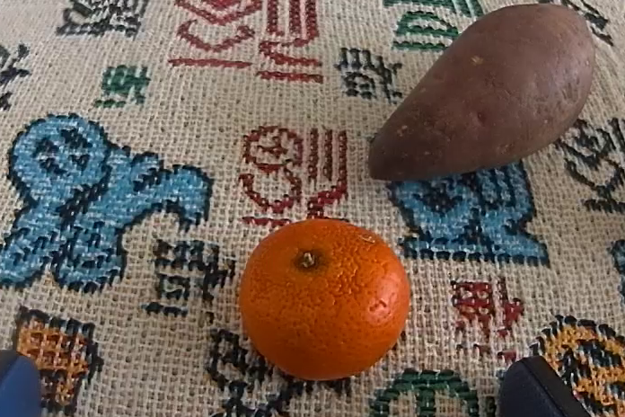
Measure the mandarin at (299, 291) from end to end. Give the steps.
Real span ≈ 3.2 cm
Opposite edges: (244, 271), (400, 329)
Span in the image = √((400 - 244)² + (329 - 271)²) = 166 px
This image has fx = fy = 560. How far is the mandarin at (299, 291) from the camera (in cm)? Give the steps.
Distance = focal length · real span / span in the image = 560 · 3.2 / 166 = 10.8 cm
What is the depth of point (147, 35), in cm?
18.2
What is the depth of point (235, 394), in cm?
11.2
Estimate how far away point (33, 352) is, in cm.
11.6
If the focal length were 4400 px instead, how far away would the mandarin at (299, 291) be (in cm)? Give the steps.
Distance = focal length · real span / span in the image = 4400 · 3.2 / 166 = 84.8 cm
